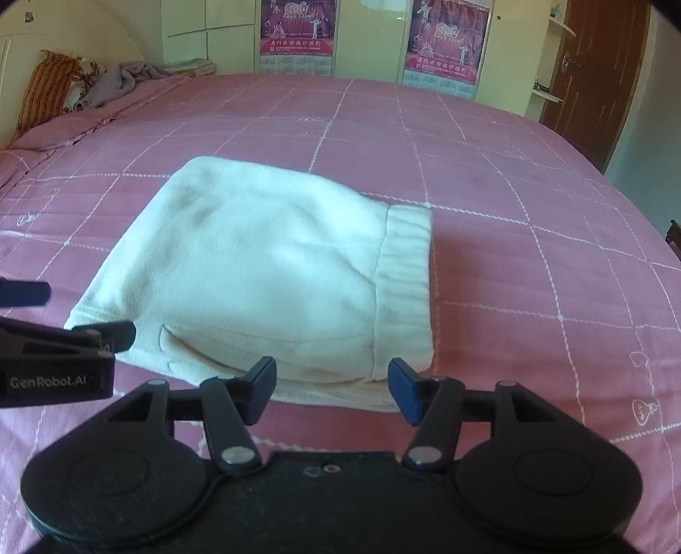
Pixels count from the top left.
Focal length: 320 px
Operator: Tell me how far into the scene pixel x=566, y=301 sits, measured from the camera. Give it in centimeters.
Robot: 30.1 cm
Operator: What depth does the camera see pixel x=548, y=488 at in centimeters?
Robot: 4.0 cm
Operator: distance camera the waistband at x=404, y=273
Give it in centimeters.
Robot: 21.3 cm
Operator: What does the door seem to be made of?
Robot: Brown wood
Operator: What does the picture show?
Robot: A folded white garment lies on a bed with a pink bedspread, in front of a black robotic gripper, with posters and a brown door in the background.
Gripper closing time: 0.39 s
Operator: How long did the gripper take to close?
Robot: 0.39 s
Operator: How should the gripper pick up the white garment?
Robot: Pinch the folded layers together at an edge and lift slowly so it stays folded.
